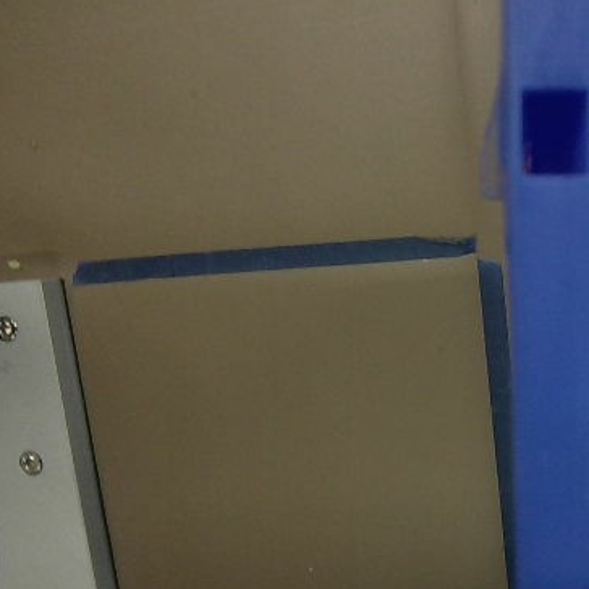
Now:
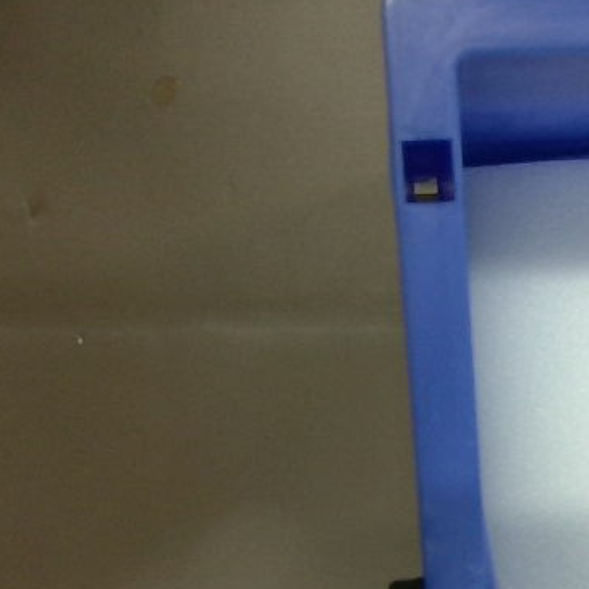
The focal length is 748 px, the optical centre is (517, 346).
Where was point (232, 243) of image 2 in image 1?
out of view
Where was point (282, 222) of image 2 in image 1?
out of view
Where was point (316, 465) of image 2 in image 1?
out of view
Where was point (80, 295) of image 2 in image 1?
out of view
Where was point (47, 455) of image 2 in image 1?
out of view
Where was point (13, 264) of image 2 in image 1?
out of view
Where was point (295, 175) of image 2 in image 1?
out of view
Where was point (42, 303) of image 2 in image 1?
out of view
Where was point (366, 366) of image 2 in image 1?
out of view
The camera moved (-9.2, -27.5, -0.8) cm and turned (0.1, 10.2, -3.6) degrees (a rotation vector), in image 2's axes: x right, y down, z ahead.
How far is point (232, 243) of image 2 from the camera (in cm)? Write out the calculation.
Same point in image 1: out of view, so can't triangulate
Estimated depth ~ 25.6 cm
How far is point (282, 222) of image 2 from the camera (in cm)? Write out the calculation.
Same point in image 1: out of view, so can't triangulate
Estimated depth ~ 25.6 cm
